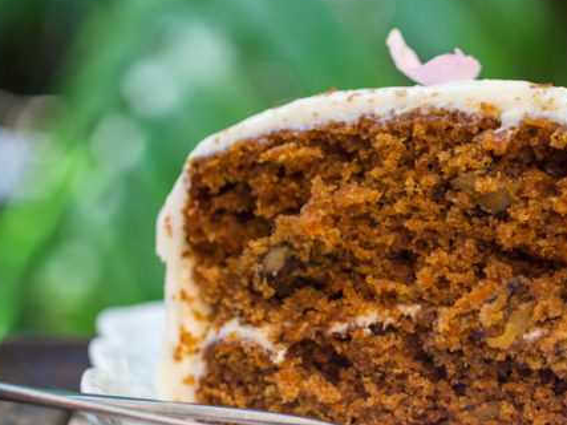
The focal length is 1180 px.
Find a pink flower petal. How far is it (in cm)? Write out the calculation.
Pixel: (432, 67)
Edge pixels: (387, 47), (478, 75)
Apparent span = √((478 − 387)² + (75 − 47)²) = 95 px
Real span ≈ 1.7 cm
Depth = focal length × real span ÷ apparent span = 1180 × 1.7 ÷ 95 = 21.1 cm
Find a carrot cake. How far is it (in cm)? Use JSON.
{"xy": [477, 276], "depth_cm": 20.5}
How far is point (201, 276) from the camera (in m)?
0.219
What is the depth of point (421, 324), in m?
0.208
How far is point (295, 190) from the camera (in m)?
0.212
